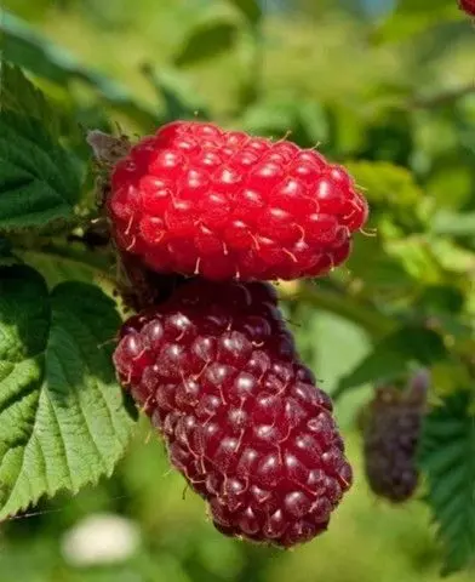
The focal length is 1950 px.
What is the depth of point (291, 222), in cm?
26.7
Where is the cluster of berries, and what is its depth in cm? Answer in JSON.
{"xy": [233, 318], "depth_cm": 27.2}
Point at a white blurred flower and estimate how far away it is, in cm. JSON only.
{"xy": [101, 540], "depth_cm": 74.5}
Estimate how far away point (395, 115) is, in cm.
43.7
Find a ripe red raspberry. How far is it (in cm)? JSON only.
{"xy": [238, 409], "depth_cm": 26.8}
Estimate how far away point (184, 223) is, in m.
0.27
